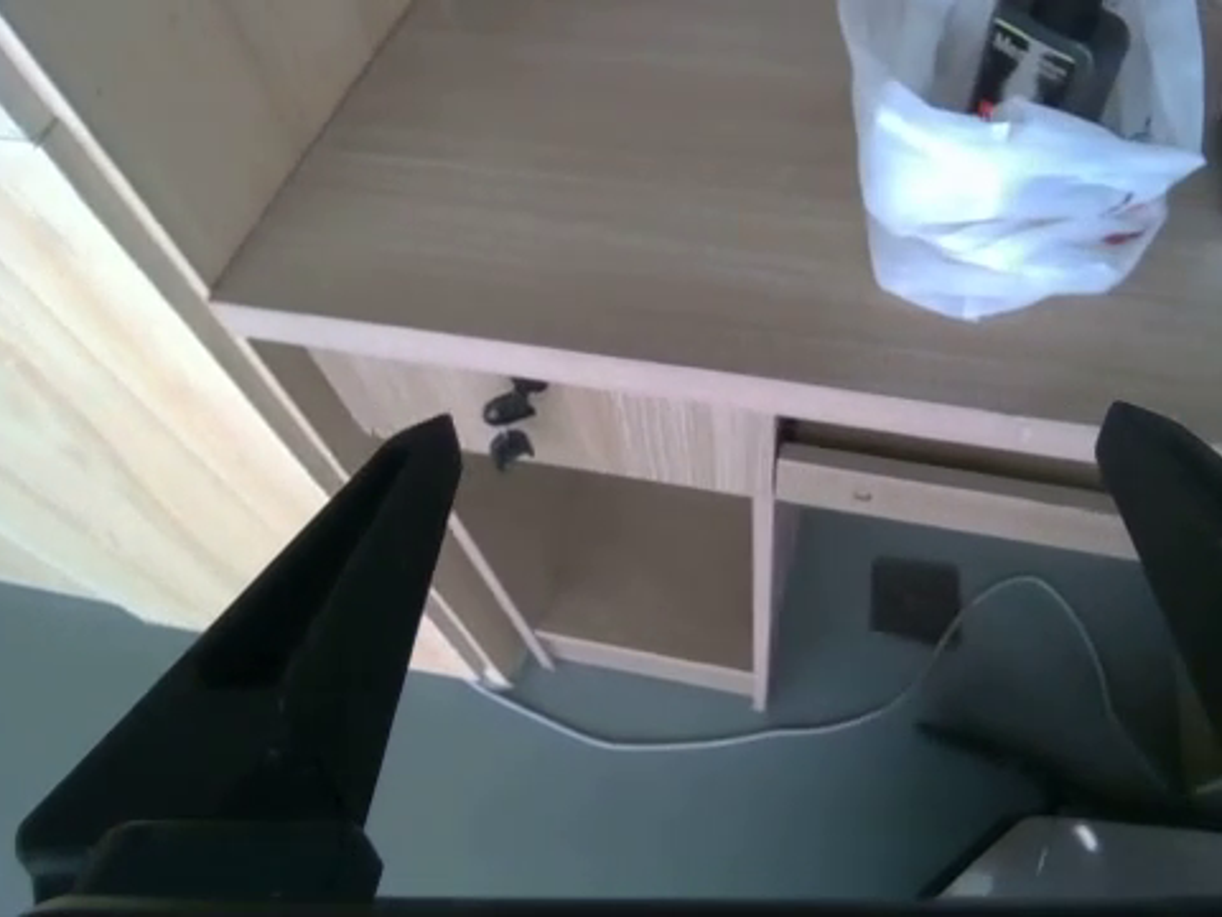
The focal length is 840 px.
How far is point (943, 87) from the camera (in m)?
0.512
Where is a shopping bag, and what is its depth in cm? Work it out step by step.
Location: (1001, 154)
Edges: (861, 159), (1200, 159)
Apparent size = 1200 - 861 = 339 px
Physical size ≈ 15.3 cm
Distance from the camera = focal length · physical size / apparent size = 840 · 15.3 / 339 = 37.9 cm
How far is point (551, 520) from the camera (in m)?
0.948
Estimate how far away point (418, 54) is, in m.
0.563
